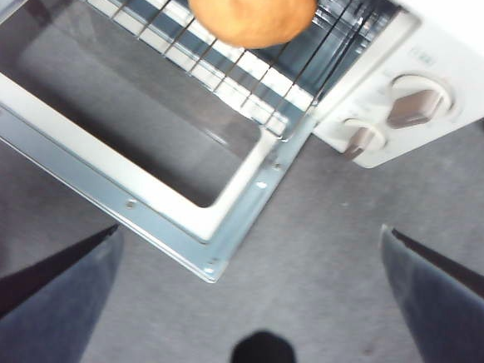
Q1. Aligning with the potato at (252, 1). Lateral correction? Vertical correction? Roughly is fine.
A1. Move the gripper 3 millimeters left and 81 millimeters up.

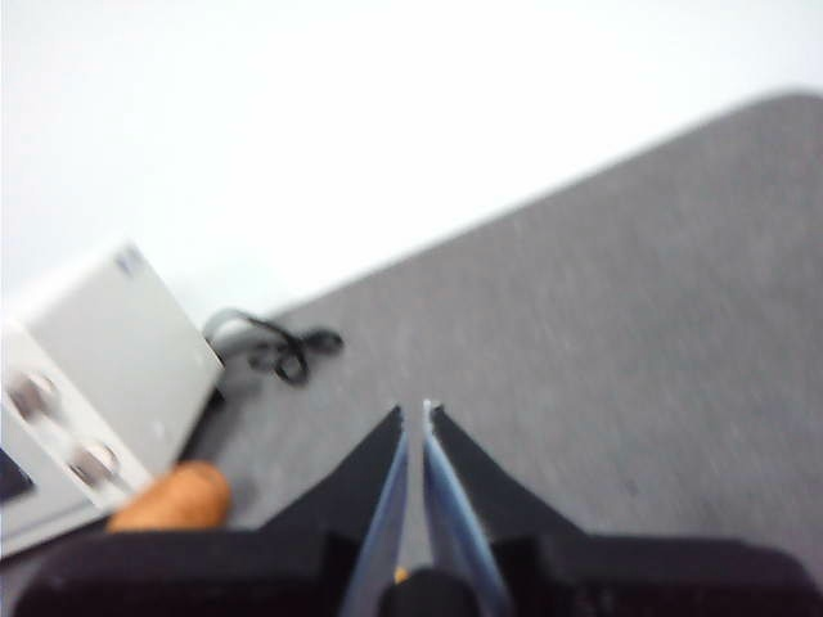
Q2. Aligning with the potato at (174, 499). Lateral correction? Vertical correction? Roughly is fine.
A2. Move the gripper 185 millimeters left and 221 millimeters down.

